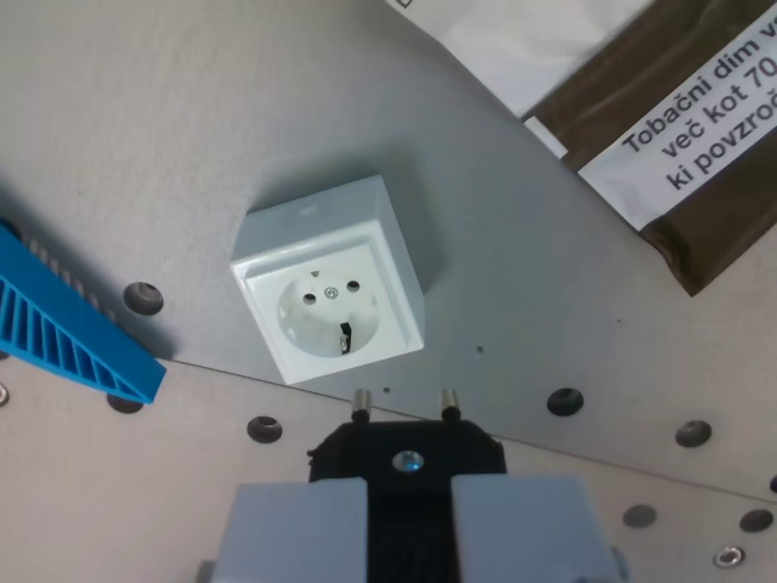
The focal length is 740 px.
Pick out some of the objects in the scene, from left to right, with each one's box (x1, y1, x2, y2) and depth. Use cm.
white power socket: [231, 176, 425, 384]; 29.5 cm
brown tobacco pouch: [524, 0, 777, 295]; 28.9 cm

